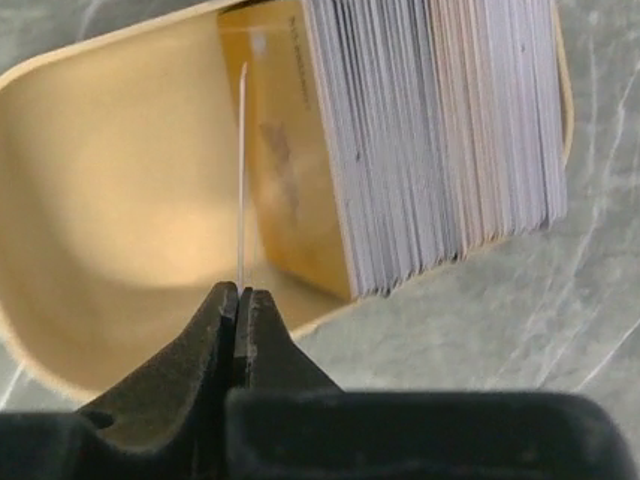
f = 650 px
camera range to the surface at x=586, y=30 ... 27.2 cm
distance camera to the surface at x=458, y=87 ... 18.8 cm
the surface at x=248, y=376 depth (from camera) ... 9.1 cm
